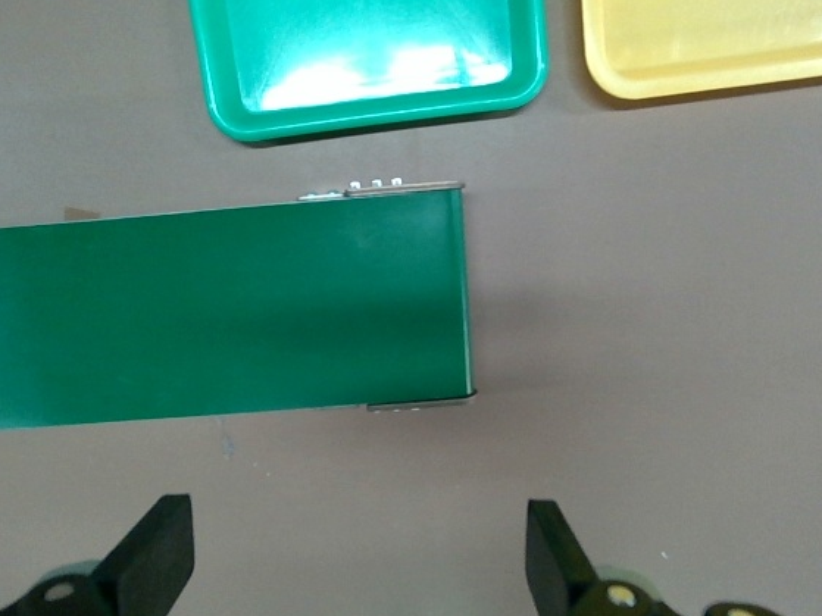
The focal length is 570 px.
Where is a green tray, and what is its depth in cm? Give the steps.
Pixel: (318, 40)
Edge pixels: (197, 46), (544, 46)
Span in pixels = 544 - 197 = 347 px
Physical span ≈ 25.2 cm
Distance from the camera = focal length × physical span / span in pixels = 570 × 25.2 / 347 = 41.4 cm
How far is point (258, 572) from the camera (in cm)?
53.3
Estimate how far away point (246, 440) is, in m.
0.503
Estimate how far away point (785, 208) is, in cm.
45.3
